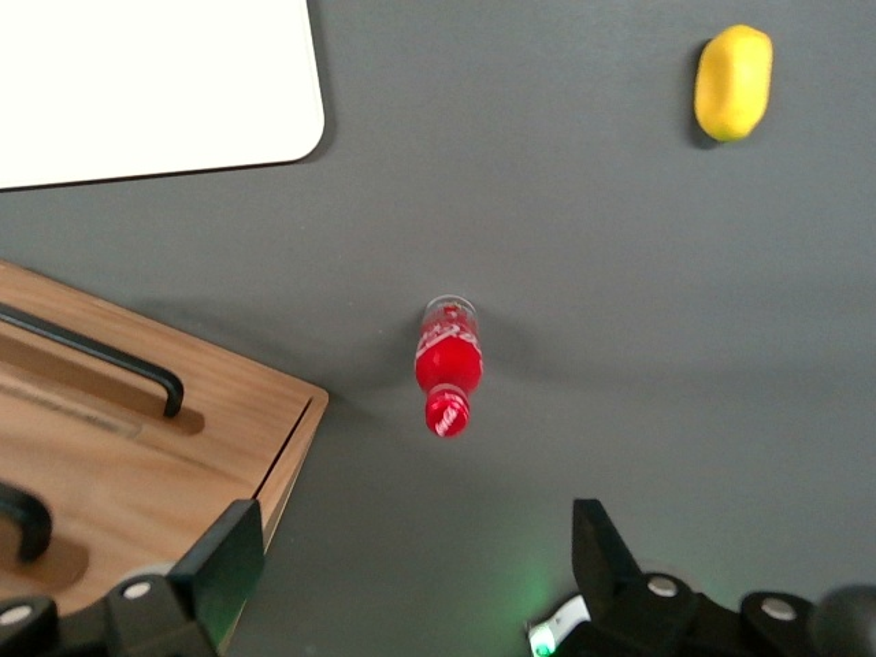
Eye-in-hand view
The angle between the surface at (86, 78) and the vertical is 90 degrees.
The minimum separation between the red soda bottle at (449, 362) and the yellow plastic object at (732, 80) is 238 millimetres.
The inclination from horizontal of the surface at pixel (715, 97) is 72 degrees.
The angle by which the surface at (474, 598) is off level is 0 degrees.
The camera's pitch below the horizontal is 70 degrees.
